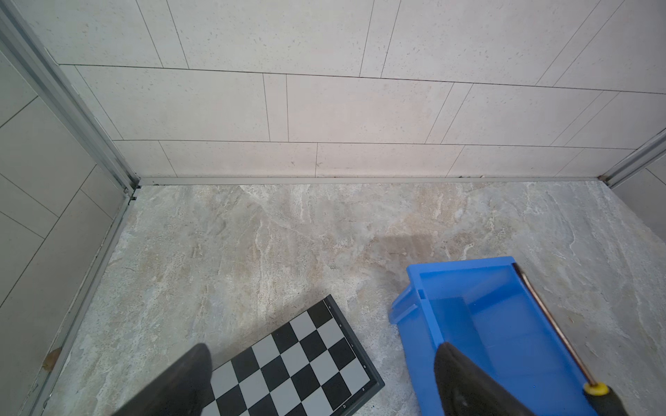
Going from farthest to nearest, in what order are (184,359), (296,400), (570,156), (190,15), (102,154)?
(570,156)
(102,154)
(190,15)
(296,400)
(184,359)

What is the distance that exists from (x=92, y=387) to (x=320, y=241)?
1.133 ft

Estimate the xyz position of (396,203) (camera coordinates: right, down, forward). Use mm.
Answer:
(132, -9, 493)

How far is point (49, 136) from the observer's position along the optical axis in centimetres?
33.6

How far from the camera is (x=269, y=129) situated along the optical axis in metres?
0.44

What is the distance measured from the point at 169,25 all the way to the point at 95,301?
38.0 cm

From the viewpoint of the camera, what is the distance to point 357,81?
394mm

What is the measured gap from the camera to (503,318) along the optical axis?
1.095 ft

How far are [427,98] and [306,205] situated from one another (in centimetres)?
28.9

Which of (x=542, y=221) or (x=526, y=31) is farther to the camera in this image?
(x=542, y=221)

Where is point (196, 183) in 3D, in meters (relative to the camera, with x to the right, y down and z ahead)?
(-0.279, -0.046, 0.472)

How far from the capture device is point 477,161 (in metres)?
0.55

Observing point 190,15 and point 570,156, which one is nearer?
point 190,15

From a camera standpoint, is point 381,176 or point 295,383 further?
point 381,176

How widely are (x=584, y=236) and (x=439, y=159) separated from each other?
315 millimetres

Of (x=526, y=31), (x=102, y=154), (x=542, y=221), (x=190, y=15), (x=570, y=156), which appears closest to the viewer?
(x=190, y=15)

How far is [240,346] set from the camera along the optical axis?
316mm

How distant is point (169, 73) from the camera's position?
0.35 metres

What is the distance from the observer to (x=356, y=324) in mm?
346

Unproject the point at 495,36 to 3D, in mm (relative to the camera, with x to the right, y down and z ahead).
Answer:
(245, -243, 364)

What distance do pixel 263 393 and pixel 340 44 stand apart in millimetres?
442

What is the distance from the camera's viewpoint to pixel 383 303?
1.214ft

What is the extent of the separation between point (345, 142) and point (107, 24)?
0.38 meters
